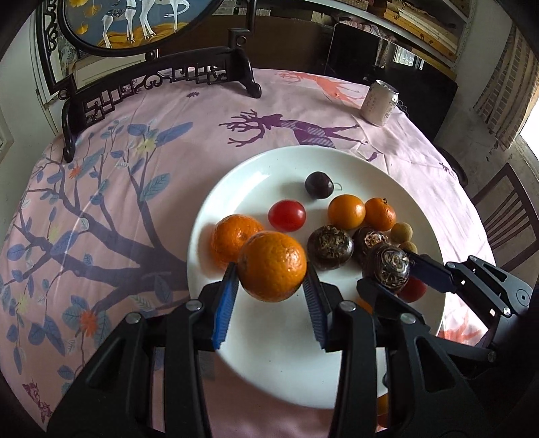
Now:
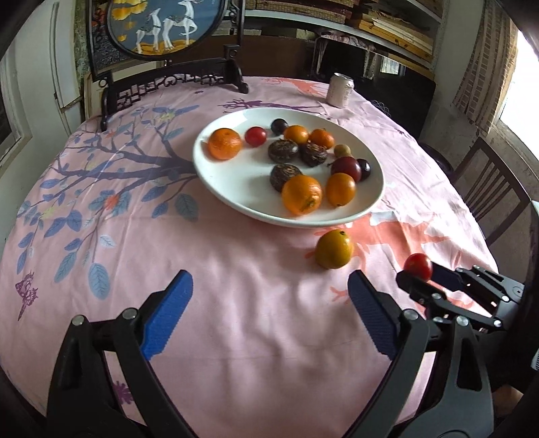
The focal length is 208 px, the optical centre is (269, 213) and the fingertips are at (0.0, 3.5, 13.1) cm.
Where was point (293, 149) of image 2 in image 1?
[347, 251]
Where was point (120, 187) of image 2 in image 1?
[93, 297]
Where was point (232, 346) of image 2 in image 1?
out of view
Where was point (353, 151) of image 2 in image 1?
[415, 234]
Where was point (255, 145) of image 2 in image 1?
[287, 230]
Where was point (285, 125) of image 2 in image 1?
[328, 184]
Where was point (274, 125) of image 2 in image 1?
[310, 183]
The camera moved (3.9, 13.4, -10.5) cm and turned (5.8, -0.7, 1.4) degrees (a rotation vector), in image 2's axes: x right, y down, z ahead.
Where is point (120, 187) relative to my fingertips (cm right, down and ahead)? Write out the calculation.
In image 1: (93, 297)
Lens distortion: too large to triangulate
Estimated depth ~ 23.0 cm
Right of the camera ~ -20.4 cm
Down from the camera ~ -3.7 cm
Offset = (right, down, depth) - fingertips = (-20.4, -3.7, 23.0) - (0.0, 3.5, 13.1) = (-20.4, -7.2, 9.9) cm
If I closed now, would that point be between the fingertips? no
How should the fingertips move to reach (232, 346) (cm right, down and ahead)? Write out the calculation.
In image 1: out of view, so can't triangulate
Estimated depth ~ 13.7 cm
Right of the camera ~ -2.9 cm
Down from the camera ~ 10.5 cm
Offset = (right, down, depth) - fingertips = (-2.9, 10.5, 13.7) - (0.0, 3.5, 13.1) = (-2.9, 7.0, 0.6) cm
If I closed now, would that point be between the fingertips? no
